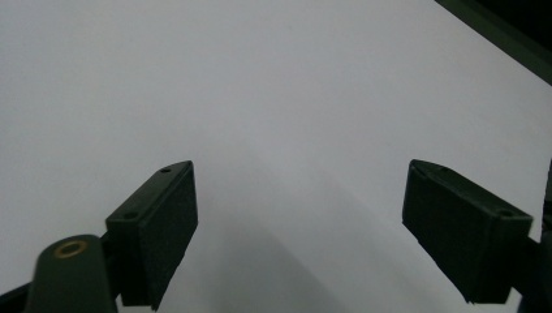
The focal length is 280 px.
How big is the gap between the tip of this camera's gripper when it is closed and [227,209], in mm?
45

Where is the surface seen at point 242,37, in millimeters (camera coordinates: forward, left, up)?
(209, 24, 88)

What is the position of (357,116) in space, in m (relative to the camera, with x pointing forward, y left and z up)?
(0.201, -0.058, 0.028)

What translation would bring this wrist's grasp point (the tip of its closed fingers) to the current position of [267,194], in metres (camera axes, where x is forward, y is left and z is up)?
(0.035, 0.013, -0.014)

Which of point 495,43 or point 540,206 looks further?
point 495,43

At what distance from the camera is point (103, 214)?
0.390 feet

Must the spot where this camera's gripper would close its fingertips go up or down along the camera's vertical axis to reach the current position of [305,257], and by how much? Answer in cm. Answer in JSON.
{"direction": "down", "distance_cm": 4.2}

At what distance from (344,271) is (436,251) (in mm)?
66

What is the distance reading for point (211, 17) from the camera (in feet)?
0.689

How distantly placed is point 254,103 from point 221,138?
35 millimetres

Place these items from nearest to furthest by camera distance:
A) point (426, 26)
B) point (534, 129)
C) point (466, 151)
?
point (466, 151) < point (534, 129) < point (426, 26)

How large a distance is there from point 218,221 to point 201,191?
17 millimetres

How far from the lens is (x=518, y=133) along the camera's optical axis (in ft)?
0.851

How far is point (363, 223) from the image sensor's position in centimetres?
15.6

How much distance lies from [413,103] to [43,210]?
0.247m

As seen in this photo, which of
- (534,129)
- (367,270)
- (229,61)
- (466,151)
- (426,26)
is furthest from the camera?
(426,26)

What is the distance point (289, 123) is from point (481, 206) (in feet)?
0.403

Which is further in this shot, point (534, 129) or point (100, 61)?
point (534, 129)

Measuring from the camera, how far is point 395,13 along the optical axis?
12.20 inches

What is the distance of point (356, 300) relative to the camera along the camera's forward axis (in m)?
0.133

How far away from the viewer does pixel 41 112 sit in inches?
5.27

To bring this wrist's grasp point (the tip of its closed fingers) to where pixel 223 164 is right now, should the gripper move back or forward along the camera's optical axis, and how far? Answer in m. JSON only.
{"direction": "forward", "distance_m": 0.036}

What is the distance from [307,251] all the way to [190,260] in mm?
55

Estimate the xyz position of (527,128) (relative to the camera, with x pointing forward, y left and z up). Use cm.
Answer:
(27.0, -24.3, 2.7)

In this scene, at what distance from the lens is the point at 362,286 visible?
0.138 meters

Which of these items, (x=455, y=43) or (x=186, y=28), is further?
(x=455, y=43)

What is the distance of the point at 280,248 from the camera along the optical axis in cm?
13.5
